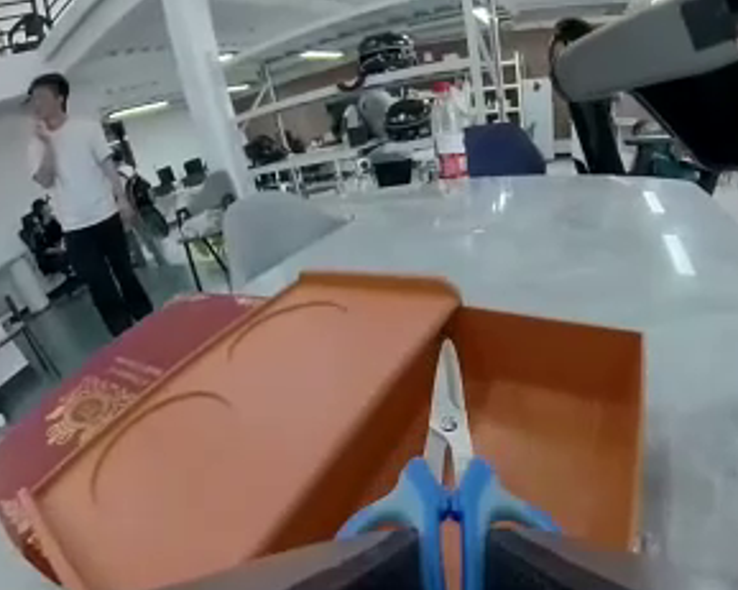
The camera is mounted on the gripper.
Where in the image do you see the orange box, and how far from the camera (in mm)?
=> (580, 407), 210 millimetres
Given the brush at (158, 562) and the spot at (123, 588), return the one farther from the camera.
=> not in this picture
